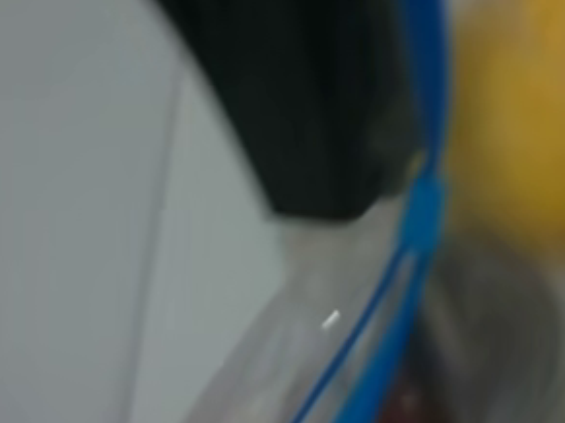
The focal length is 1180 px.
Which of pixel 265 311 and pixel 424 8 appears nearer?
pixel 424 8

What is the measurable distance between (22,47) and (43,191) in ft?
0.225

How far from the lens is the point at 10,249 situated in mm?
544

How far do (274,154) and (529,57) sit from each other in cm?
10.6

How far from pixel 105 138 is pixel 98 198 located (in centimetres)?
3.0

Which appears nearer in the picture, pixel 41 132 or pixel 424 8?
pixel 424 8

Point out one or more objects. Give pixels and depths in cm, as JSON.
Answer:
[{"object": "blue zipper strip", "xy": [420, 63], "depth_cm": 18.6}]

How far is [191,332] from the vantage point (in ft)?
1.759

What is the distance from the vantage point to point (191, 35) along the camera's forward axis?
0.196 metres

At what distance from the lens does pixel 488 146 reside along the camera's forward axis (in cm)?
28.4

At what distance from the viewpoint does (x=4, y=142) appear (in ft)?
1.783

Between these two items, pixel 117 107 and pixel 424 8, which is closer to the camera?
pixel 424 8

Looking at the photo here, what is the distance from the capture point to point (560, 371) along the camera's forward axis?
13.53 inches

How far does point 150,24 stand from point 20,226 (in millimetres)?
121

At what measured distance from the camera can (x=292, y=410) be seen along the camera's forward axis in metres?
0.455

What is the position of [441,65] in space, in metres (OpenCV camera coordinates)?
(0.025, -0.023, 0.184)

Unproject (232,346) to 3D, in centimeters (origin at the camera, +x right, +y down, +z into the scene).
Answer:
(-2.1, 5.7, 50.2)

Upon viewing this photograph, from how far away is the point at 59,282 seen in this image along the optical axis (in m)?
0.557
